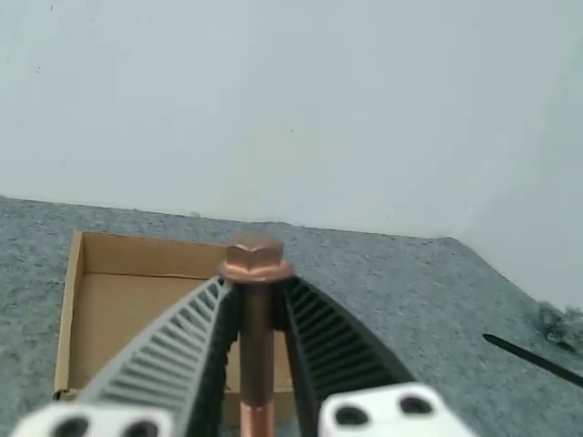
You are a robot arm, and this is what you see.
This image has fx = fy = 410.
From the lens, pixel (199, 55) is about 0.467 meters away.
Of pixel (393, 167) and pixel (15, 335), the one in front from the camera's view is pixel (15, 335).
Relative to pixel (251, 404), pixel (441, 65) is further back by 0.467 meters.
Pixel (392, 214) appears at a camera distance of 0.712 meters.
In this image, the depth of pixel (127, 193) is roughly 0.518 meters.
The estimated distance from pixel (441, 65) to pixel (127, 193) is 0.465 meters.
